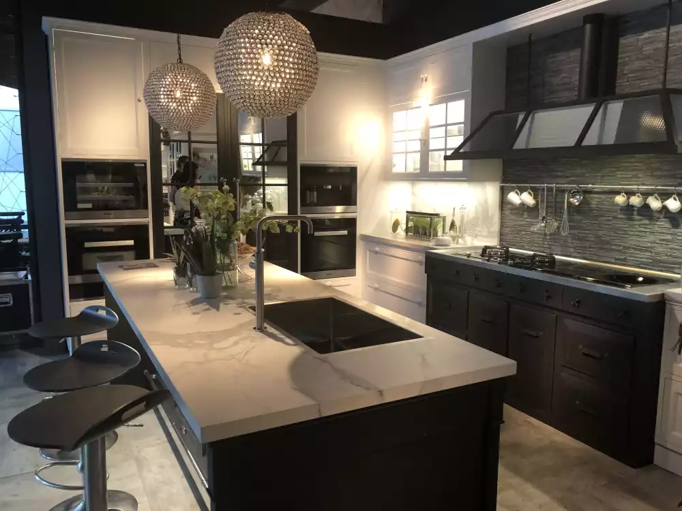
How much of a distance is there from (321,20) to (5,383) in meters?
3.85

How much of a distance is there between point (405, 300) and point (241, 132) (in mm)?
1981

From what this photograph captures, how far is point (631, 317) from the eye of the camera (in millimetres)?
2777

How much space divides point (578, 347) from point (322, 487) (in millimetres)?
2083

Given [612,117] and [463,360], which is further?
[612,117]

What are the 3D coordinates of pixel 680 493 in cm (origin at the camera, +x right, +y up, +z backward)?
(161, -113, -263)

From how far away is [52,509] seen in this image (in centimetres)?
241

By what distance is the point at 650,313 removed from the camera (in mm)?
2709

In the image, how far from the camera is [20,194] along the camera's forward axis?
4.96 metres

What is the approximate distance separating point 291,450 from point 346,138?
3.99 meters

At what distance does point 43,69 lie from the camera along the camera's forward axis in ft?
13.7

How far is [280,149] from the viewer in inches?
191

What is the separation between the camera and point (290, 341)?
198cm

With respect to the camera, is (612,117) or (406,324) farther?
(612,117)

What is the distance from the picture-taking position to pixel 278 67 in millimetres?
2023

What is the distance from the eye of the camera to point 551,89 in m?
4.01

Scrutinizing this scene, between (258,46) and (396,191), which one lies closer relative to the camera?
(258,46)

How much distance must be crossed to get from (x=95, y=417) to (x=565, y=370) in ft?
8.23

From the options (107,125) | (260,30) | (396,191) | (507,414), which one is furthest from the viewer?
(396,191)

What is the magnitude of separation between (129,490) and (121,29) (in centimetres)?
322

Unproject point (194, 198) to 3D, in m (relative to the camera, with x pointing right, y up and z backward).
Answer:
(-0.73, 0.28, -2.74)

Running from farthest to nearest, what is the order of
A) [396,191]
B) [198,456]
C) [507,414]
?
1. [396,191]
2. [507,414]
3. [198,456]

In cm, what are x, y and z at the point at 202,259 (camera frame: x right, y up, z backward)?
(-65, -2, -260)
